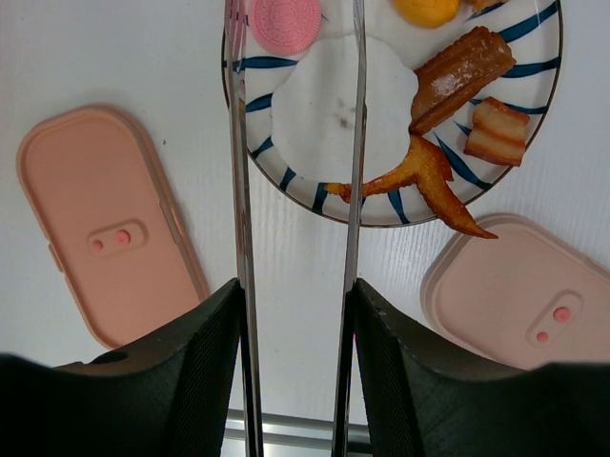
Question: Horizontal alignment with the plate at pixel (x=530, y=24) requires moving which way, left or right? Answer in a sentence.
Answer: With the gripper as reference, the plate sits to the right.

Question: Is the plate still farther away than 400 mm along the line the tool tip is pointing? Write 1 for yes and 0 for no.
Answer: 0

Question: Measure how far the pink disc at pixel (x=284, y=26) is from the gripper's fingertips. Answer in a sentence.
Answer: The pink disc at pixel (x=284, y=26) is located 167 mm from the end effector's fingertips.

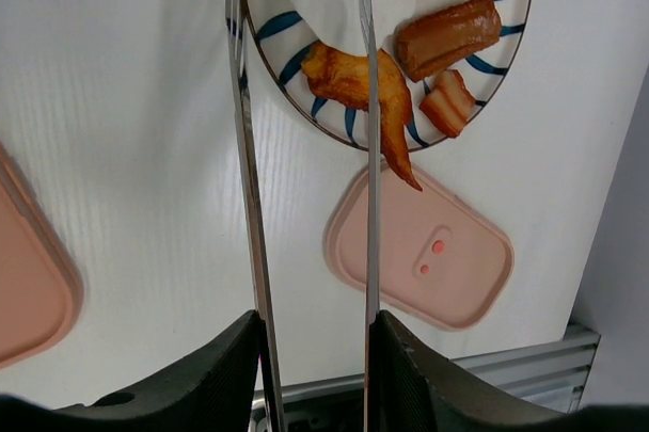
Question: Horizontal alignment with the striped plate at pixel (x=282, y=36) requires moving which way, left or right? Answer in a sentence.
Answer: With the gripper as reference, the striped plate sits to the left.

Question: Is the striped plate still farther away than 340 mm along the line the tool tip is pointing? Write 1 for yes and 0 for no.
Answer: 0

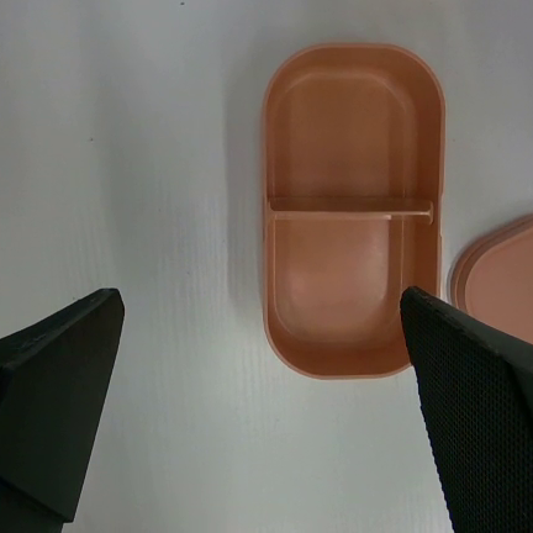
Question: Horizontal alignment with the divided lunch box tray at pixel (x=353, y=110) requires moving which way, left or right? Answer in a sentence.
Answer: With the gripper as reference, the divided lunch box tray at pixel (x=353, y=110) sits to the right.

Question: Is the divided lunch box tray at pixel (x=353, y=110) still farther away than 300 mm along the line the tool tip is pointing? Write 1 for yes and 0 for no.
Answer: 0

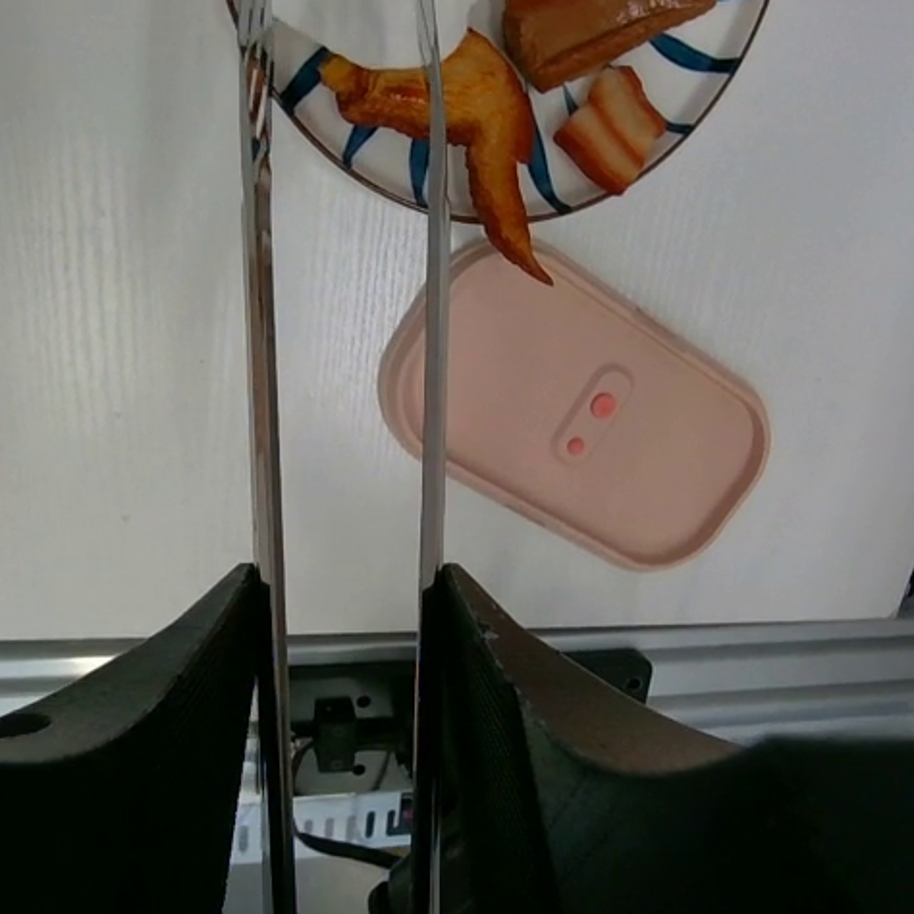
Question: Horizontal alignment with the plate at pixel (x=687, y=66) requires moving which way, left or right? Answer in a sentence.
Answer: With the gripper as reference, the plate sits to the right.

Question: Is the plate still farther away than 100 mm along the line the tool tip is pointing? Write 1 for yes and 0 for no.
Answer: 1

